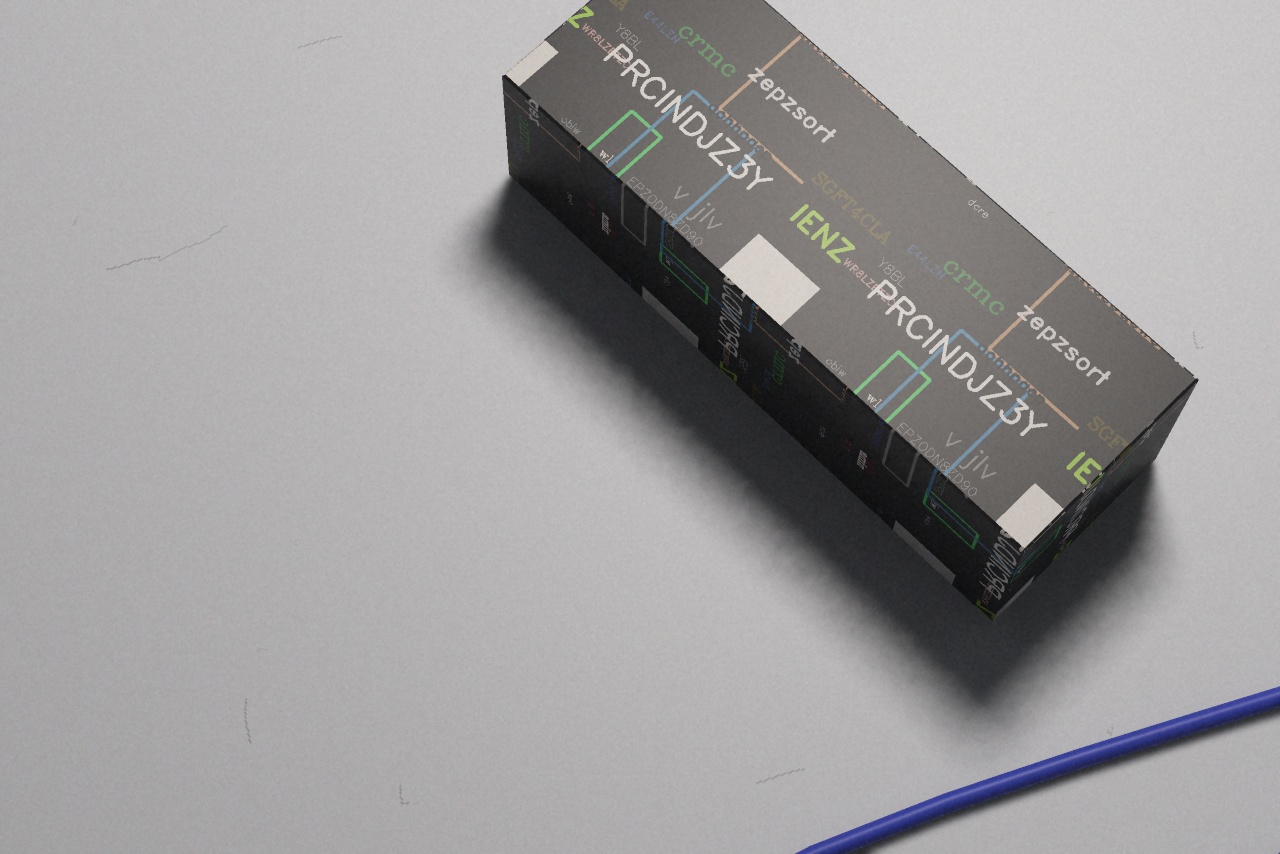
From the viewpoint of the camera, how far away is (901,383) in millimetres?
746

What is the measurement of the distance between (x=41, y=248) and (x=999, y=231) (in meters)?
0.294

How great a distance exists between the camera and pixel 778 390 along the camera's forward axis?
0.789 meters

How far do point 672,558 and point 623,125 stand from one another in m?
0.128

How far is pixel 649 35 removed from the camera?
0.785 m

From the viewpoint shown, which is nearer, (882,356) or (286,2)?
(882,356)

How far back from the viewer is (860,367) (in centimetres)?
74.8

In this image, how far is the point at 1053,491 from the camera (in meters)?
0.735

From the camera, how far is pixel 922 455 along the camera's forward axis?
0.739 m

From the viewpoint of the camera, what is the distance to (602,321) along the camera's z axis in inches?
32.40

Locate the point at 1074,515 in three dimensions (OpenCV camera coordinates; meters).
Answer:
(0.122, 0.025, 0.755)

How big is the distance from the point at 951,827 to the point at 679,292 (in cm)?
17.4

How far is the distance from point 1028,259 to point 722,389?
10.7 cm

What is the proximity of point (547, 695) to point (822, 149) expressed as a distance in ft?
0.579

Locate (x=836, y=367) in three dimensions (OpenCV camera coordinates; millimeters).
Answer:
(55, -17, 748)

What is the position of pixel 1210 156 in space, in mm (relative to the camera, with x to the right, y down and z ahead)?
(179, -85, 846)

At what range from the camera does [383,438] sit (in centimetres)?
80.8

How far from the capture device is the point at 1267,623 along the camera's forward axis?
2.594ft

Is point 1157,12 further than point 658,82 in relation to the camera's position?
Yes

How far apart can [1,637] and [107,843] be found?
0.230 feet

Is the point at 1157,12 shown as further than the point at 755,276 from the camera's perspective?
Yes
